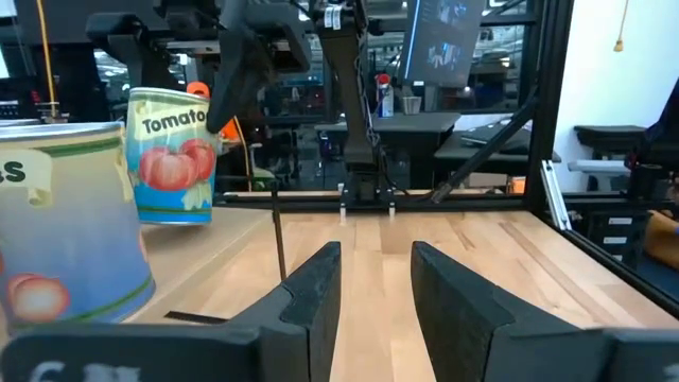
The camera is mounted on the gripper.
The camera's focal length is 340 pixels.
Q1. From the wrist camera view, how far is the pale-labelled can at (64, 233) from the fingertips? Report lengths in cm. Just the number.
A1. 14.3

